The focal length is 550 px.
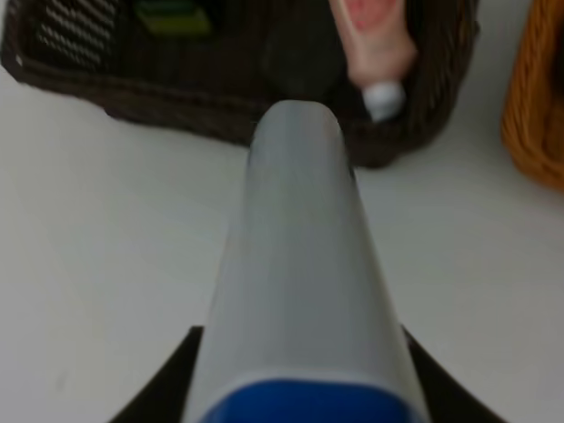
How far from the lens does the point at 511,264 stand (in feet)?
1.192

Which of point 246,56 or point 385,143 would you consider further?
point 246,56

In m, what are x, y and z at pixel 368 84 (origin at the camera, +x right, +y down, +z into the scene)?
(0.055, -0.081, 0.353)

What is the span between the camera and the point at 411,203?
0.382 metres

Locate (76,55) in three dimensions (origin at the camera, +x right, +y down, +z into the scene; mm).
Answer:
(-140, -107, 382)

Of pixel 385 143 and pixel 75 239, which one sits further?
pixel 75 239

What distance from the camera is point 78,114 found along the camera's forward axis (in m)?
0.432

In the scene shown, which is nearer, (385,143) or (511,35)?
(385,143)

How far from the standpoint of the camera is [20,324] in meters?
0.395

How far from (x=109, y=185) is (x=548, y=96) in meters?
0.313

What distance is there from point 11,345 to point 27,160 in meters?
0.138

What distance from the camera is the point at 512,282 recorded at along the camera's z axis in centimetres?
36.1

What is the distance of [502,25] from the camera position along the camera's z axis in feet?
1.335

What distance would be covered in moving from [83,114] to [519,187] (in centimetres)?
32.4

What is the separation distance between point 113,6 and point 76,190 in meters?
0.138

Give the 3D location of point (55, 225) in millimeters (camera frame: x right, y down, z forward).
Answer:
(-168, 10, 413)

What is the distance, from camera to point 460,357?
352 mm

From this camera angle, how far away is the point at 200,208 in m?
0.404

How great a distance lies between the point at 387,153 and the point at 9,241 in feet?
0.933

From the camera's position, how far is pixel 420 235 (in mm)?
376

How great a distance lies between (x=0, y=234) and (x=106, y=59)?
15.1 cm
